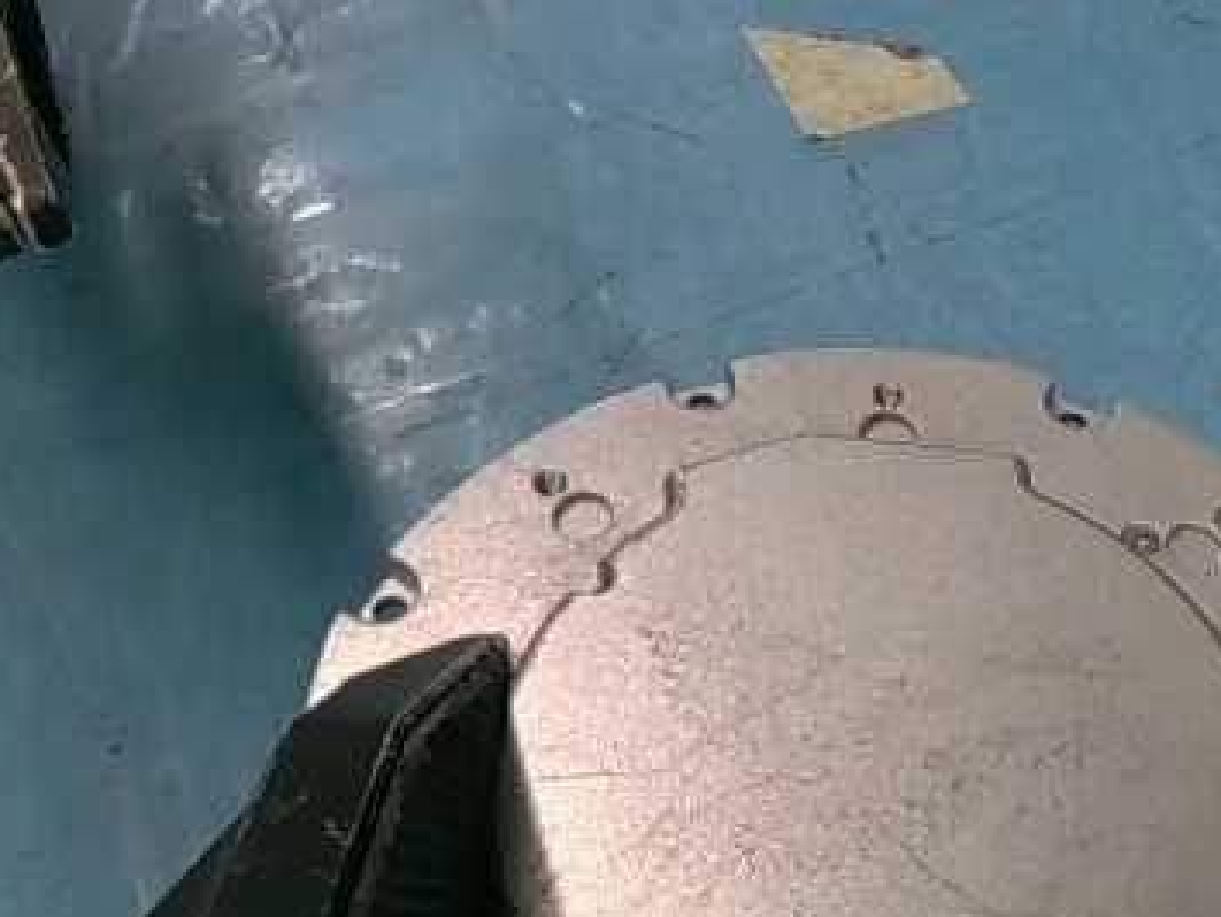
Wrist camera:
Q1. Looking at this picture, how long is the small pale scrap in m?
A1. approximately 0.029 m

